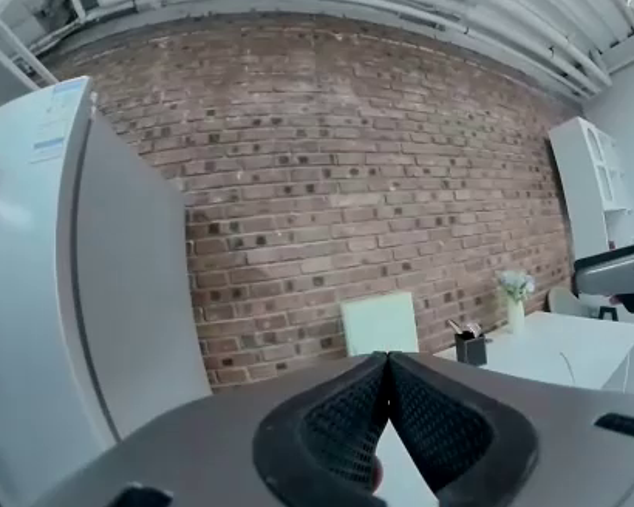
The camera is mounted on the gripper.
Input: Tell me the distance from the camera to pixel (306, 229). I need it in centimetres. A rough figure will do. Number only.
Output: 88
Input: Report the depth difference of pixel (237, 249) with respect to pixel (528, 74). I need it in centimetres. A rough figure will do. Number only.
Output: -24
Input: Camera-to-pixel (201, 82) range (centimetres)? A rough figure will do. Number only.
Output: 85
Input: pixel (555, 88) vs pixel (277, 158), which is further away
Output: pixel (555, 88)
